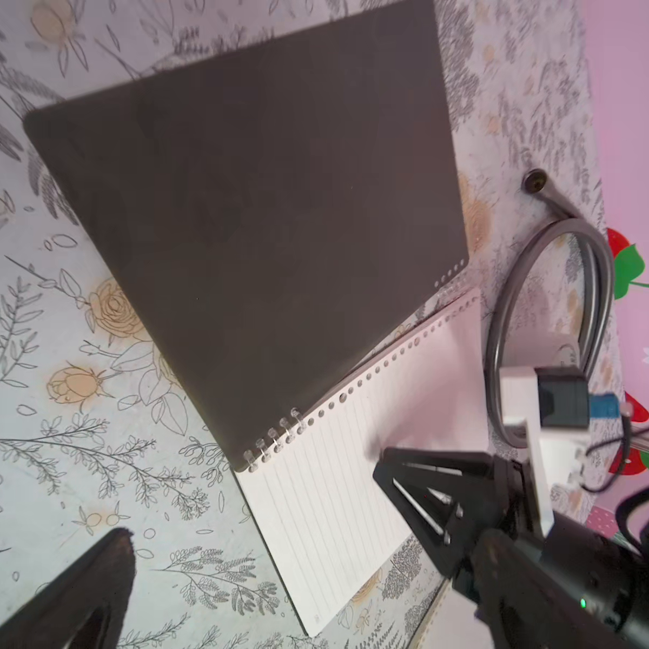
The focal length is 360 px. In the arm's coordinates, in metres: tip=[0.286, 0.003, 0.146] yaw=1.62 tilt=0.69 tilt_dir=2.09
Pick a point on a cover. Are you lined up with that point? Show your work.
Cover: pixel (257, 236)
Where the gripper would land if lowered straight down: (174, 402)
Offset right in the image ≈ 0.050 m
Offset up in the image ≈ 0.083 m
Image right, in the arm's axes = (cos(yaw), sin(yaw)) = (cos(1.62), sin(1.62)) = (-0.049, 0.999)
Image up, in the arm's axes = (-sin(yaw), cos(yaw)) = (-0.999, -0.049)
Move = offset right × image right + offset up × image up = 0.050 × (-0.049, 0.999) + 0.083 × (-0.999, -0.049) = (-0.085, 0.046) m
New position = tip + move = (0.286, 0.003) + (-0.085, 0.046) = (0.201, 0.049) m
Distance to move = √((-0.085)² + 0.046²) = 0.097 m
Lined up (within 0.02 m)? 0.097 ≥ 0.02, so no
